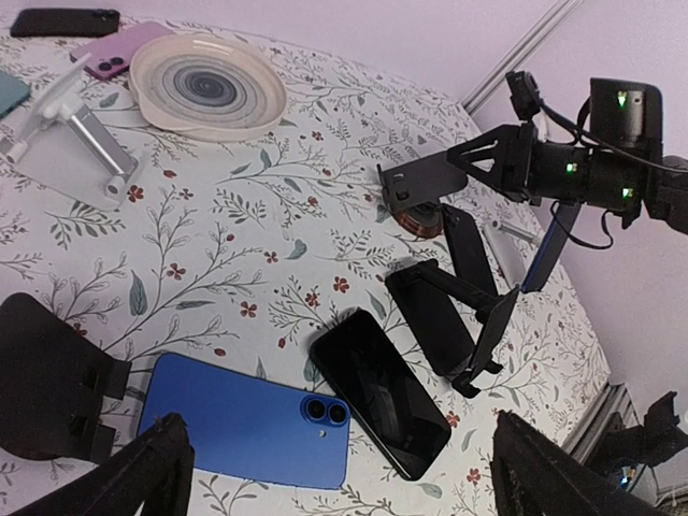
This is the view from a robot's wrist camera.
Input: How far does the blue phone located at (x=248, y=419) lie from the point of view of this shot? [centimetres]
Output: The blue phone located at (x=248, y=419) sits 22.2 cm from the camera.
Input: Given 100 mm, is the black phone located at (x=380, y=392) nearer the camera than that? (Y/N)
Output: N
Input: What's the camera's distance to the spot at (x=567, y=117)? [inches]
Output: The range from the camera to the spot at (x=567, y=117) is 25.4 in.
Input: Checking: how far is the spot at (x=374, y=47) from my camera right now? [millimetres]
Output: The spot at (x=374, y=47) lies at roughly 603 mm from the camera.
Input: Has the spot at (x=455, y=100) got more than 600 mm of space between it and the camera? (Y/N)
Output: Y
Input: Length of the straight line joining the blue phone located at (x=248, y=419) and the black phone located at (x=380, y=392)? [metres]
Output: The direct distance between the blue phone located at (x=248, y=419) and the black phone located at (x=380, y=392) works out to 0.111 m.
